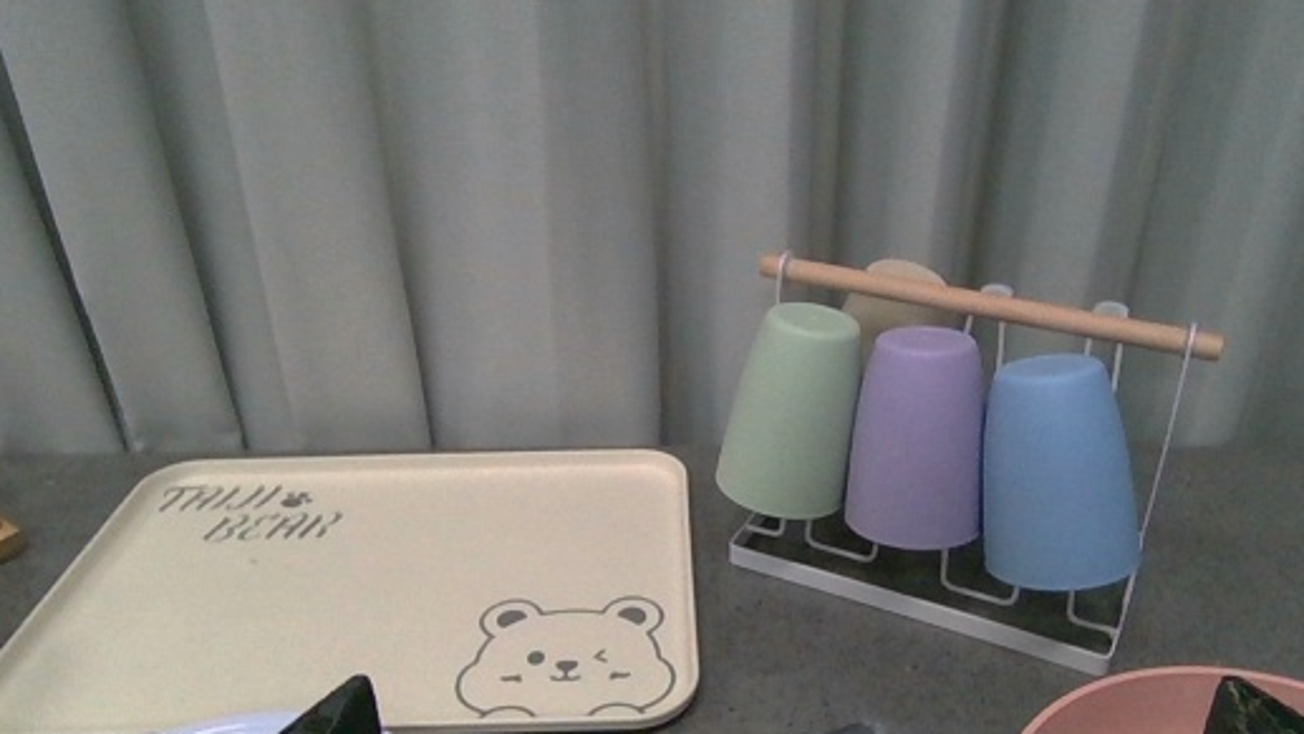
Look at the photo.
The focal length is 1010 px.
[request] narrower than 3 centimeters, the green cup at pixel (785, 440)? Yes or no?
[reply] No.
